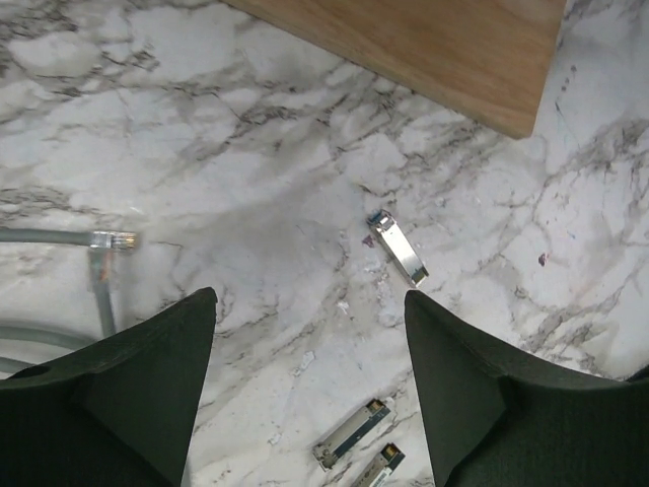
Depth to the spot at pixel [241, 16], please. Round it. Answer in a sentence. Seen from the camera, the spot at pixel [241, 16] lies at a depth of 23 cm.
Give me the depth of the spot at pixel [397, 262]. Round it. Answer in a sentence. Measured from the camera, the spot at pixel [397, 262] is 27 cm away.
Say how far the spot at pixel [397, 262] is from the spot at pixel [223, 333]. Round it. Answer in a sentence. The segment joining the spot at pixel [397, 262] and the spot at pixel [223, 333] has a length of 12 cm.
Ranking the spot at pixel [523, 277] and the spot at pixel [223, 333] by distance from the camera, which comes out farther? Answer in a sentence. Between the spot at pixel [523, 277] and the spot at pixel [223, 333], the greater distance from the camera belongs to the spot at pixel [523, 277].
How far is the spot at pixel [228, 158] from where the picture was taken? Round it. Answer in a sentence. The distance from the camera to the spot at pixel [228, 158] is 24 cm.
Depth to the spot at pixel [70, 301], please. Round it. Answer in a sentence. The camera sees the spot at pixel [70, 301] at a depth of 21 cm.
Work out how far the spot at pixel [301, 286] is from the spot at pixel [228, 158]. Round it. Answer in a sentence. The spot at pixel [301, 286] and the spot at pixel [228, 158] are 9 cm apart.
